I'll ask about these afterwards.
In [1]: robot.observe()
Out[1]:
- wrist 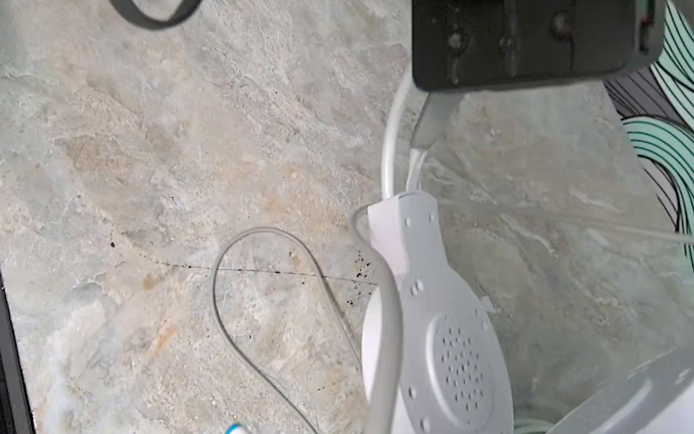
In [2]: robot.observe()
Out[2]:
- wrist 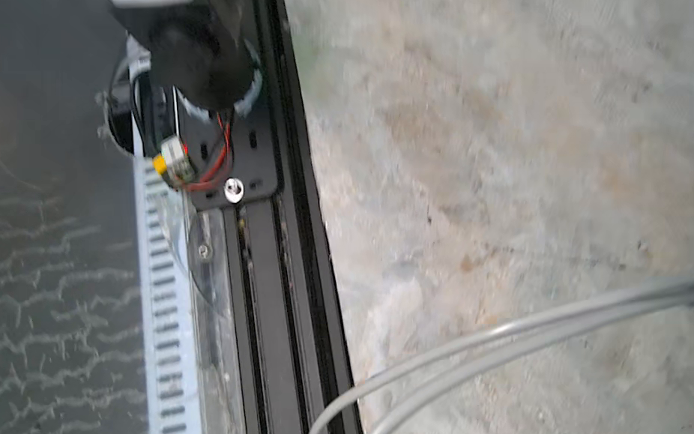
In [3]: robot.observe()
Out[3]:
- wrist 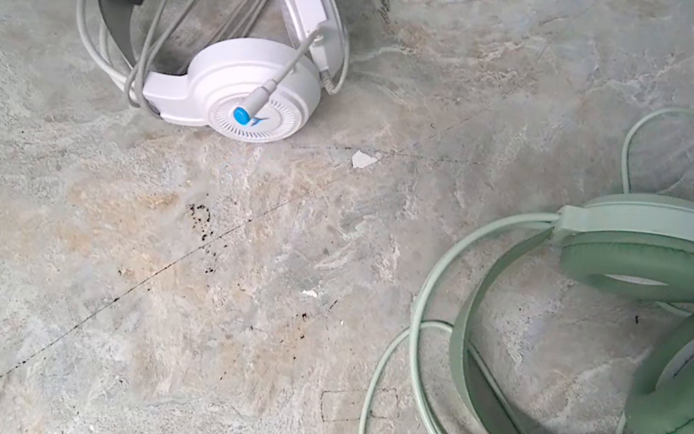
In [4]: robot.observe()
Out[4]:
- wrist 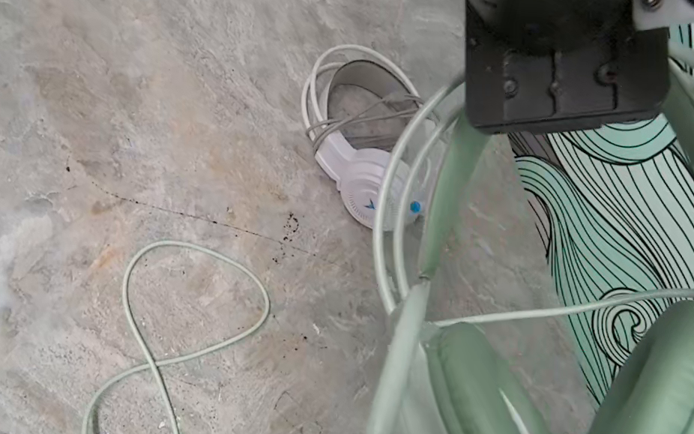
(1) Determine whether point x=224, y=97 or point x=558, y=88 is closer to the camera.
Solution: point x=558, y=88
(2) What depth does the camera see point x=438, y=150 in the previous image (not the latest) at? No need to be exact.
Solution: about 427 mm
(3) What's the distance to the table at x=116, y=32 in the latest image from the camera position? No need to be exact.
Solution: about 506 mm
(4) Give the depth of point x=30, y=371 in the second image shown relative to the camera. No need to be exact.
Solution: about 386 mm
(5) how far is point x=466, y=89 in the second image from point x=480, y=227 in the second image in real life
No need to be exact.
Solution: about 106 mm
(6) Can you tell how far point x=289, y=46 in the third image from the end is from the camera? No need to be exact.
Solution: about 433 mm
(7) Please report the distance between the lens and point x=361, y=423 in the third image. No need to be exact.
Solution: about 356 mm
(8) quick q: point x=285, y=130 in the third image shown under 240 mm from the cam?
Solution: no
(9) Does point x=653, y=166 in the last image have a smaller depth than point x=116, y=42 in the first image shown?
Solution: no
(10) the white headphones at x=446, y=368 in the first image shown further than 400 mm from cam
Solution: no
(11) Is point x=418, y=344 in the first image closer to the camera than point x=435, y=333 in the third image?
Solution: yes
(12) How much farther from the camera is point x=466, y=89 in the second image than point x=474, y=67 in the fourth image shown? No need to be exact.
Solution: 214 mm
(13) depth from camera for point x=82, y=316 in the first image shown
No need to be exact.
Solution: about 392 mm
